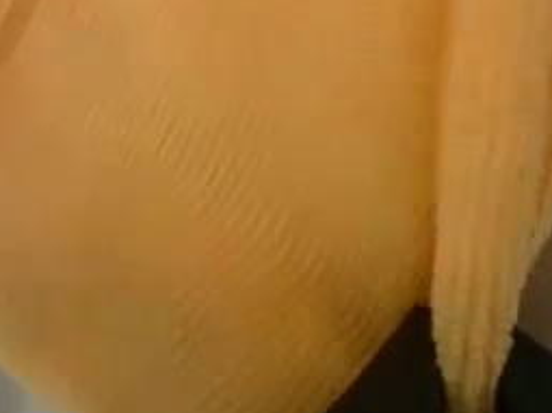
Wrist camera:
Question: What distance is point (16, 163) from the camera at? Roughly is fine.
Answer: about 5 in

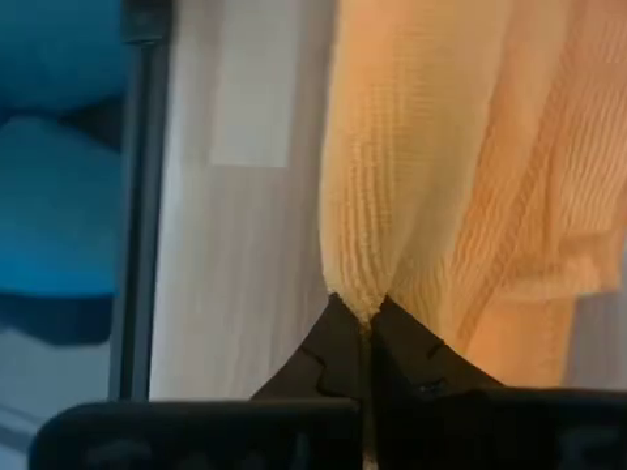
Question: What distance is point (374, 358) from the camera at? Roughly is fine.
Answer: about 3 in

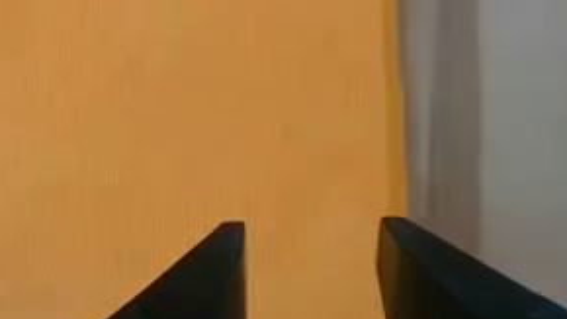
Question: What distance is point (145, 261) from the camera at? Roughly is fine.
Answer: about 8 in

